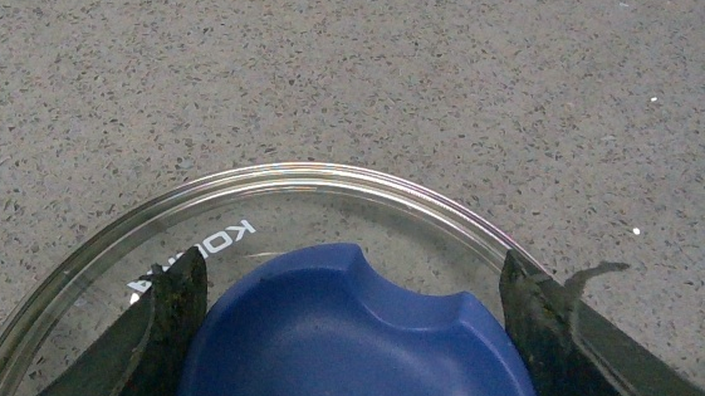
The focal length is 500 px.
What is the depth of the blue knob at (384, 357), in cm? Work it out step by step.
Actual size ≈ 5.4 cm
Opposite edges: (187, 357), (518, 357)
Size in pixels = 518 - 187 = 331 px
Depth = focal length * actual size / size in pixels = 500 * 5.4 / 331 = 8.2 cm
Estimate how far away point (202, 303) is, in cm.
9.4
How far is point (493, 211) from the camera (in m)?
0.195
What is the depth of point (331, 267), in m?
0.089
